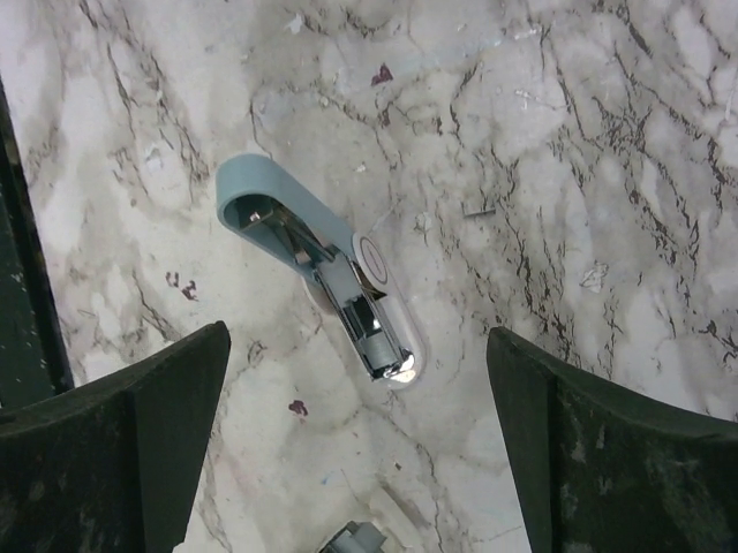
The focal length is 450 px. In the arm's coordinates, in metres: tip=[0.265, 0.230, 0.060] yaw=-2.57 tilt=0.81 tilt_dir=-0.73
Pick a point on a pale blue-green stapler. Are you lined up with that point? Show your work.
Pale blue-green stapler: at (265, 206)
Going straight down, the gripper lands at: (380, 321)
Error right in the image ≈ -0.023 m
Error up in the image ≈ 0.043 m
Image right, in the arm's axes = (cos(yaw), sin(yaw)) = (cos(-2.57), sin(-2.57)) = (-0.841, -0.541)
Image up, in the arm's axes = (-sin(yaw), cos(yaw)) = (0.541, -0.841)
Move = error right × image right + error up × image up = -0.023 × (-0.841, -0.541) + 0.043 × (0.541, -0.841) = (0.043, -0.024) m
Goal = tip + move = (0.265, 0.230) + (0.043, -0.024) = (0.308, 0.206) m
Length of the move = √(0.043² + (-0.024)²) = 0.049 m
Lined up (within 0.02 m)? 0.049 ≥ 0.02, so no
